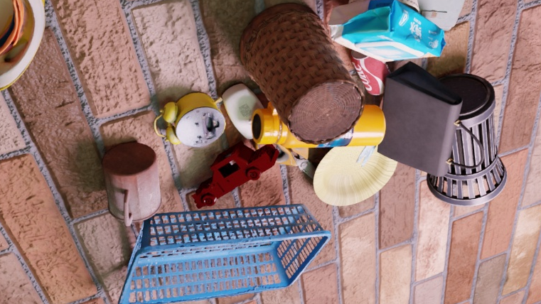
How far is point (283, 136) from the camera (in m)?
1.104
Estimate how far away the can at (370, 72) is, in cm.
116.1
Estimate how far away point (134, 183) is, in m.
1.032
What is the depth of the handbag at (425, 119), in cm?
116.1
